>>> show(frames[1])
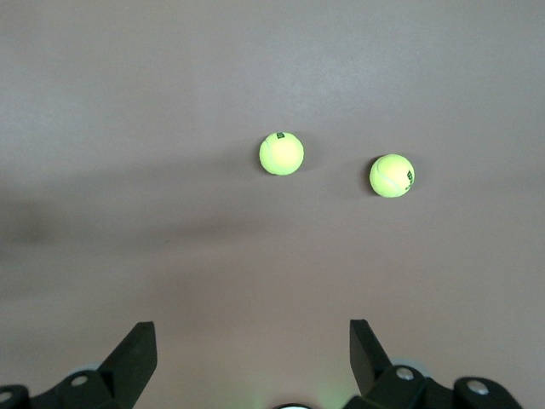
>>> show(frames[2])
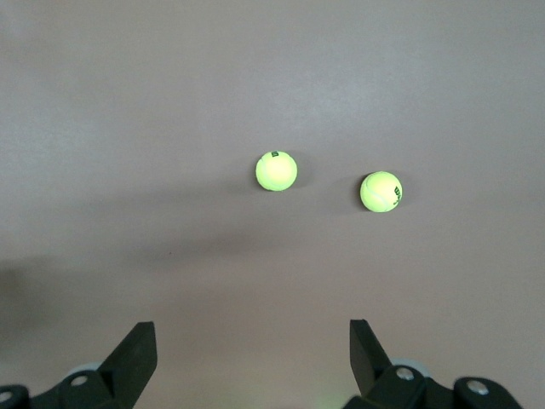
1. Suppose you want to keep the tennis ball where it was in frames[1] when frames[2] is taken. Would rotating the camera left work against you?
no
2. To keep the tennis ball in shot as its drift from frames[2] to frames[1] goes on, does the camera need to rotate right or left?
right
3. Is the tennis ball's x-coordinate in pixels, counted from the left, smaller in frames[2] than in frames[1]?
yes
